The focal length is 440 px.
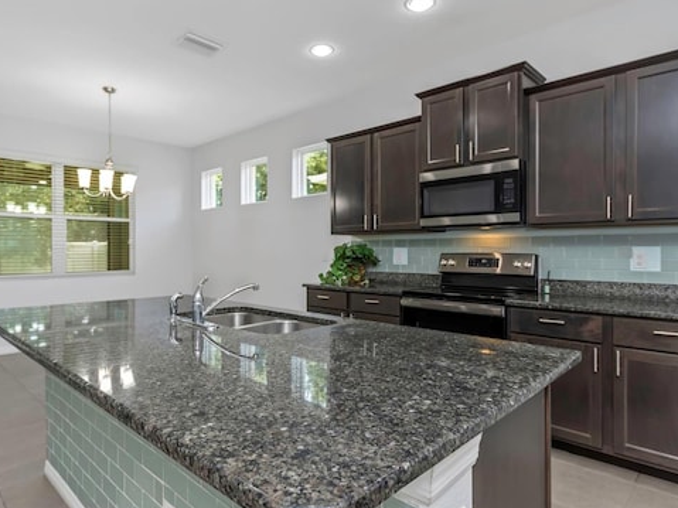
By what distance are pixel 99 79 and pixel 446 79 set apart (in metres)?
3.09

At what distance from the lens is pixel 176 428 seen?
2.44 ft

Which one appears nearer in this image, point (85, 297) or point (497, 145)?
point (497, 145)

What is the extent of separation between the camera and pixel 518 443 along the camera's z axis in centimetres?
118

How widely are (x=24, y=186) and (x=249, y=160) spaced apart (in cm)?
266

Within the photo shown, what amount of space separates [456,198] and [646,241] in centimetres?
117

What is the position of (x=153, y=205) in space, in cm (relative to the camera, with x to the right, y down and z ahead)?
(-266, -69, 640)

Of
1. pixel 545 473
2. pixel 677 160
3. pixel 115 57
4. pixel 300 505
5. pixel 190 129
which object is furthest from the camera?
pixel 190 129

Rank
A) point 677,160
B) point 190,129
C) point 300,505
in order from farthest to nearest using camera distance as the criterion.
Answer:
point 190,129, point 677,160, point 300,505

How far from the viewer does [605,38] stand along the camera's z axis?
292 cm

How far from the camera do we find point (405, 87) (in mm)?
3995

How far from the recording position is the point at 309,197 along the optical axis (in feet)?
16.0

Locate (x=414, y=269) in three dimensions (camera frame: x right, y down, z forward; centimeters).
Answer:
(65, 14, 387)

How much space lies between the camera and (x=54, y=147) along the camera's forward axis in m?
5.48

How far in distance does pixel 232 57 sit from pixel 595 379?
3.44 m

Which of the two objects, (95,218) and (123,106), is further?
(95,218)

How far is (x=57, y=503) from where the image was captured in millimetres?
2116

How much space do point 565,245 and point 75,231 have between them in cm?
566

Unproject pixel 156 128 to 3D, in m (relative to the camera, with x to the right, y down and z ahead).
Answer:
(-2.32, -1.60, 5.66)

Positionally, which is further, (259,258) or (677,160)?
(259,258)

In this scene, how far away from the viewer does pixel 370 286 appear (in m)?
3.84

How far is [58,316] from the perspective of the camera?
209cm

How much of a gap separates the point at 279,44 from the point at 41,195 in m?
3.89
